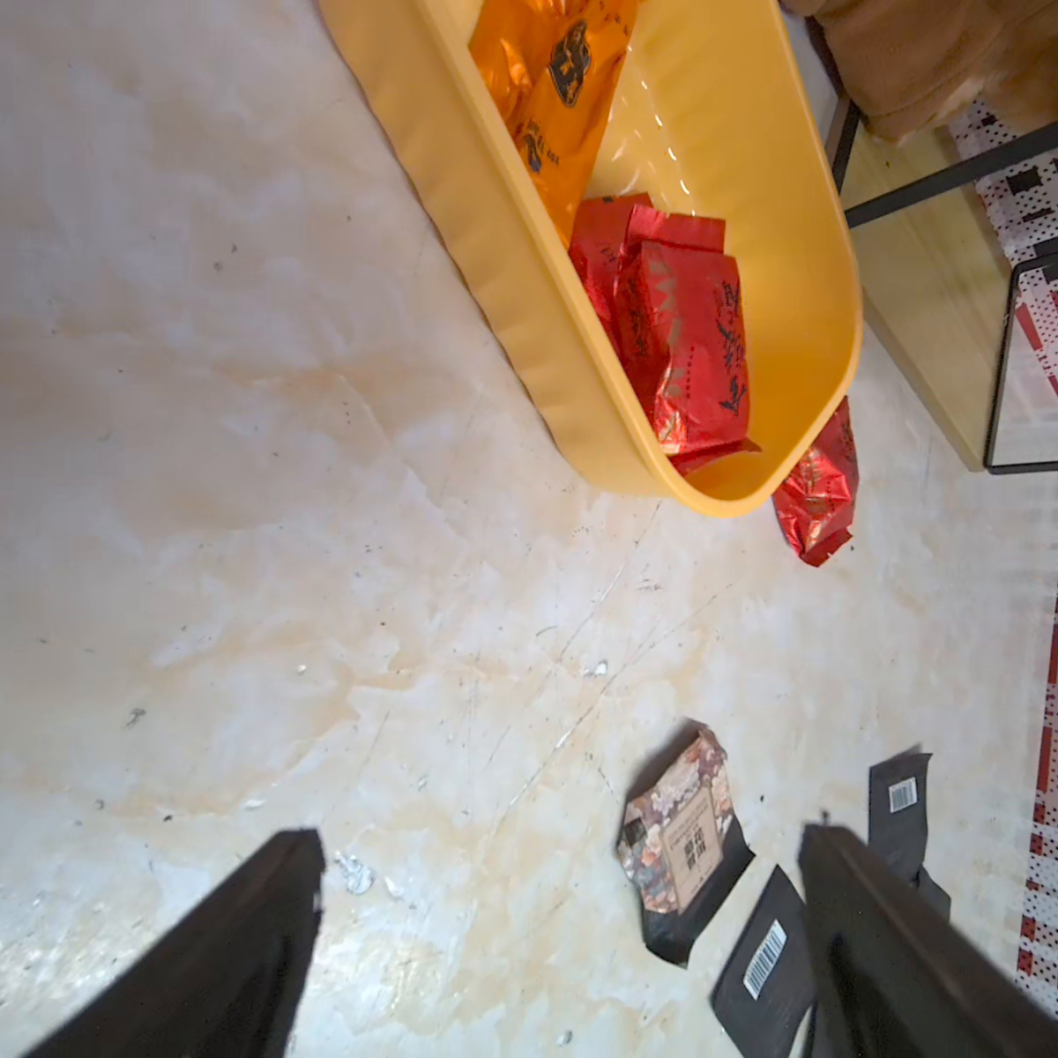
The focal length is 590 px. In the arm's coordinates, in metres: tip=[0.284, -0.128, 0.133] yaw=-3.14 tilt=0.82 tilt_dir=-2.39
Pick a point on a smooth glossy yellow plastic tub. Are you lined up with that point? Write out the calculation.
Smooth glossy yellow plastic tub: at (711, 141)
Where the gripper would land if it went straight down: (319, 706)
Offset right in the image ~ 0.161 m
Offset up in the image ~ 0.226 m
Image right, in the arm's axes = (cos(yaw), sin(yaw)) = (cos(-3.14), sin(-3.14)) = (-1.000, -0.002)
Image up, in the arm's axes = (-sin(yaw), cos(yaw)) = (0.002, -1.000)
Move = offset right * image right + offset up * image up = 0.161 * (-1.000, -0.002) + 0.226 * (0.002, -1.000) = (-0.161, -0.226) m
New position = tip + move = (0.284, -0.128) + (-0.161, -0.226) = (0.123, -0.354) m
Distance to move = sqrt((-0.161)**2 + (-0.226)**2) = 0.277 m
Lined up (within 0.02 m)? 0.277 >= 0.02, so no
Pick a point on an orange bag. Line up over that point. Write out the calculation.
Orange bag: at (546, 49)
Where the gripper would land if it went straight down: (319, 706)
Offset right in the image ~ 0.072 m
Offset up in the image ~ 0.229 m
Image right, in the arm's axes = (cos(yaw), sin(yaw)) = (cos(-3.14), sin(-3.14)) = (-1.000, -0.002)
Image up, in the arm's axes = (-sin(yaw), cos(yaw)) = (0.002, -1.000)
Move = offset right * image right + offset up * image up = 0.072 * (-1.000, -0.002) + 0.229 * (0.002, -1.000) = (-0.072, -0.229) m
New position = tip + move = (0.284, -0.128) + (-0.072, -0.229) = (0.212, -0.357) m
Distance to move = sqrt((-0.072)**2 + (-0.229)**2) = 0.240 m
Lined up to begin with (within 0.02 m)? 0.240 >= 0.02, so no
